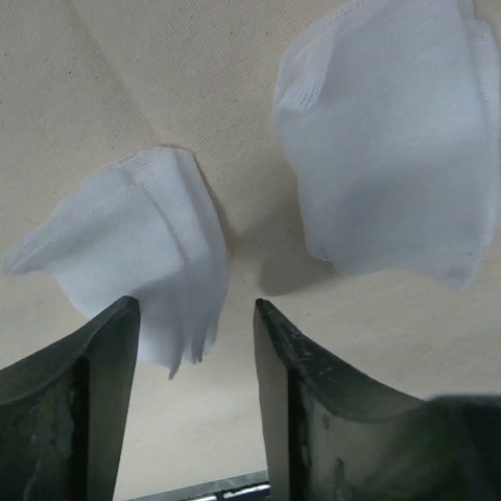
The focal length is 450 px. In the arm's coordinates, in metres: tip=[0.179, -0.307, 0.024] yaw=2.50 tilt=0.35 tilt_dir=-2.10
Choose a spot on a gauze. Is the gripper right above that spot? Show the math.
Gauze: pixel (388, 93)
Spot straight below the gripper: (195, 303)
Error right in the image ≈ 0.051 m
Error up in the image ≈ 0.068 m
Image right, in the arm's axes = (cos(yaw), sin(yaw)) = (cos(2.50), sin(2.50)) = (-0.801, 0.598)
Image up, in the arm's axes = (-sin(yaw), cos(yaw)) = (-0.598, -0.801)
Move = error right × image right + error up × image up = 0.051 × (-0.801, 0.598) + 0.068 × (-0.598, -0.801) = (-0.082, -0.024) m
New position = tip + move = (0.179, -0.307) + (-0.082, -0.024) = (0.097, -0.331) m
Distance to move = √((-0.082)² + (-0.024)²) = 0.085 m
Lined up (within 0.02 m)? 0.085 ≥ 0.02, so no
